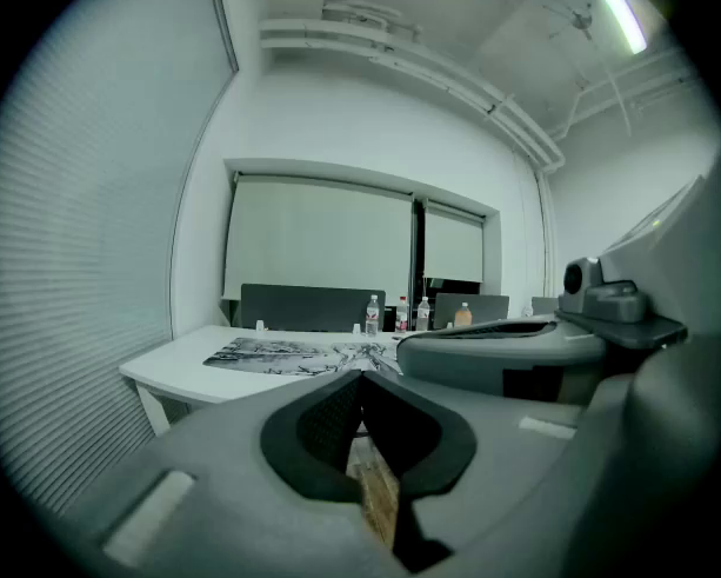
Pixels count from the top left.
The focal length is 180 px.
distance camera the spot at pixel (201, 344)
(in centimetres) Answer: Its depth is about 59.6 cm.
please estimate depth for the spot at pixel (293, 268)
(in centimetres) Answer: Estimated at 108.6 cm.
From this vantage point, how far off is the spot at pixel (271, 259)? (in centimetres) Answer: Maybe 105.0 cm.
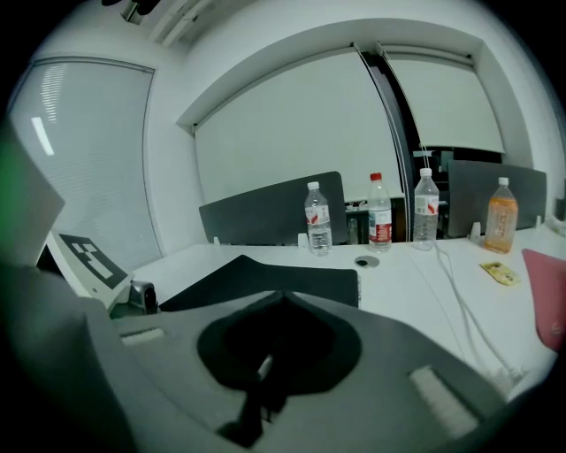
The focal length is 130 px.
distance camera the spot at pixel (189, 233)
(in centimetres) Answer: Its depth is about 91.8 cm.
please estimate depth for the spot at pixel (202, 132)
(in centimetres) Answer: Estimated at 84.7 cm.
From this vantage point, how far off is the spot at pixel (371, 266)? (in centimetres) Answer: Maybe 29.4 cm.
